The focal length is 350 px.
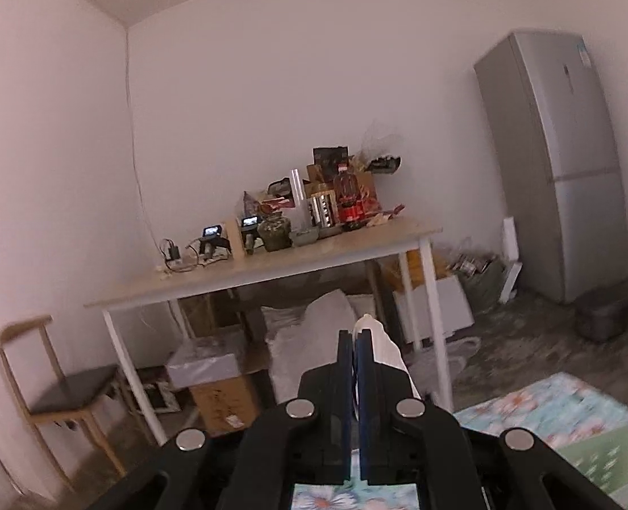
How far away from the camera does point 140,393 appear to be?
1.126 m

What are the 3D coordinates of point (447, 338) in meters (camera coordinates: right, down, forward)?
(0.688, 0.437, 1.690)

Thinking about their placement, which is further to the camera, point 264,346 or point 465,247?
point 465,247

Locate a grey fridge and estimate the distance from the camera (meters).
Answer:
(557, 160), 1.499 meters

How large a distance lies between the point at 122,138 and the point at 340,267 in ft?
6.023

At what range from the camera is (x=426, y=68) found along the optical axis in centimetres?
205.0

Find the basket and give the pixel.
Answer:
[614,452]

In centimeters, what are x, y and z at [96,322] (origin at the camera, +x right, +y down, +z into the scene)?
(-120.9, 36.6, 163.5)

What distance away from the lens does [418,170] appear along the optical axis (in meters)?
2.130

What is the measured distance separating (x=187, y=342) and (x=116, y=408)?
2.358ft

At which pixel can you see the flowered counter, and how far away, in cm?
[569, 405], 35.5 cm

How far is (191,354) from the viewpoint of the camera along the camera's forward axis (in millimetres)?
1309

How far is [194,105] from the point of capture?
2.222 metres

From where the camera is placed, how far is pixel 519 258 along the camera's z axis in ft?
6.683

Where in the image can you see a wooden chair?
(63, 394)

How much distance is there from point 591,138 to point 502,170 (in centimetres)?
68.6

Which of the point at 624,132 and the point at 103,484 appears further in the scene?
the point at 624,132

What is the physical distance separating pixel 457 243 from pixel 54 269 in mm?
2347

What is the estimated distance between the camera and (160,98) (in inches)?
88.32

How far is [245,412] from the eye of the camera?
4.118ft

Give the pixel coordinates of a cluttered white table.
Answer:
(267,274)

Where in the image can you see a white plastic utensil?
[384, 348]

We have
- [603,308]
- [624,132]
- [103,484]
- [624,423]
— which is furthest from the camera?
[624,132]
